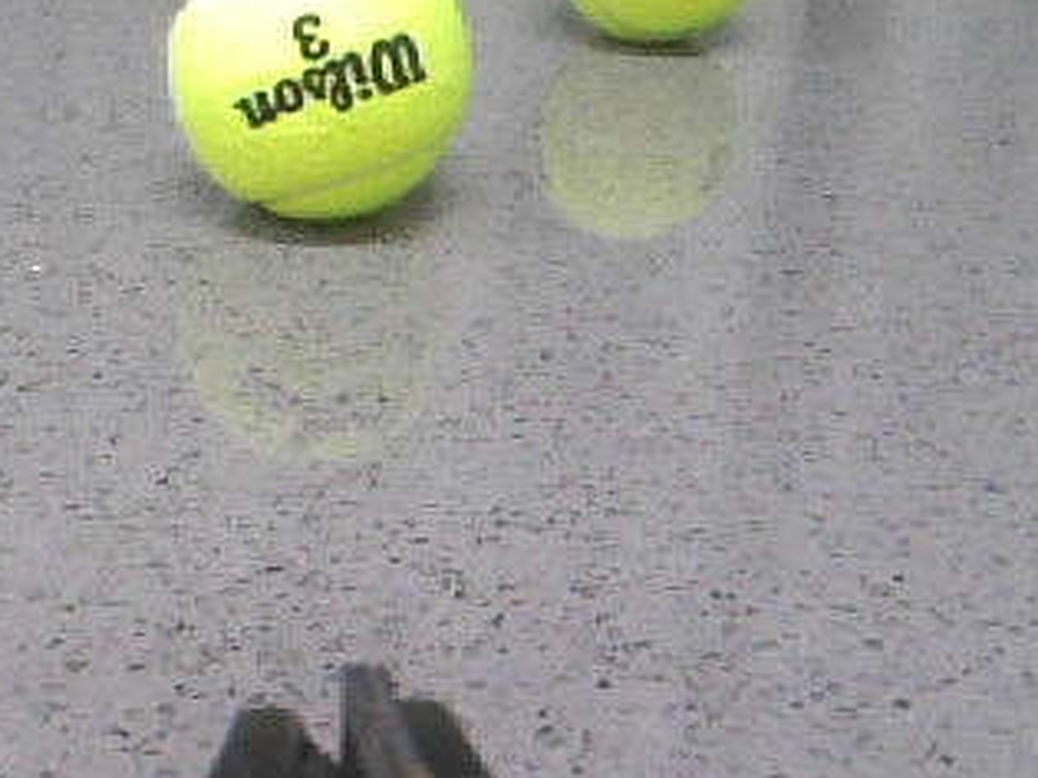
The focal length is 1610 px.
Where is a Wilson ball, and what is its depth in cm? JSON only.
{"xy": [321, 57], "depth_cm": 34.3}
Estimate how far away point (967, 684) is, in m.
0.23
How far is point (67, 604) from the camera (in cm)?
24.2
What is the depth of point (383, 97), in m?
0.35
